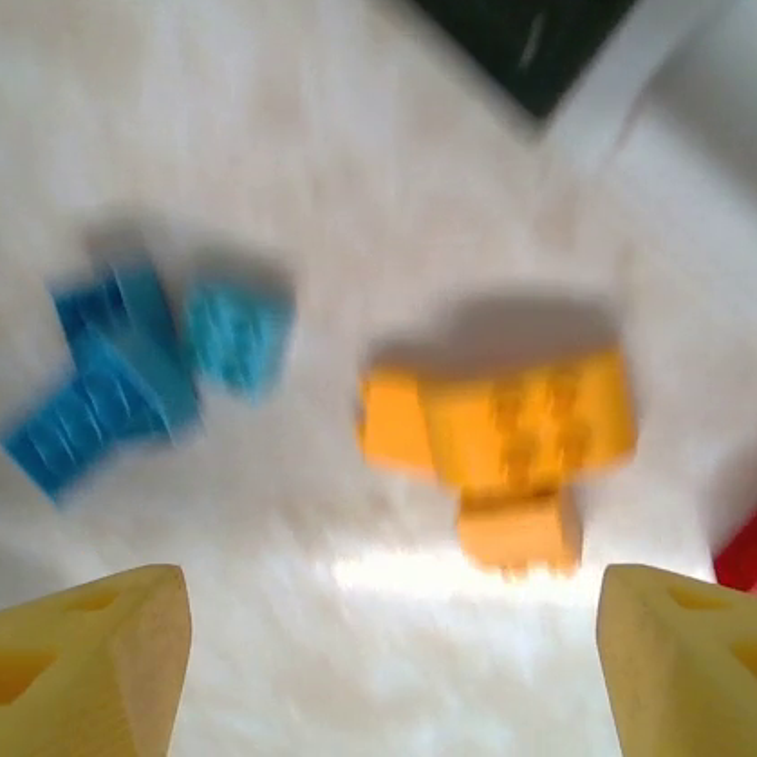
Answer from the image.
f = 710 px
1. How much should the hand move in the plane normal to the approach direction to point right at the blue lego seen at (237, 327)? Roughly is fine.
It's 0.05 m left and 0.03 m down.
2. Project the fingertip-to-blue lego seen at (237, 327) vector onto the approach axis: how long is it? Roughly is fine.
About 0.14 m.
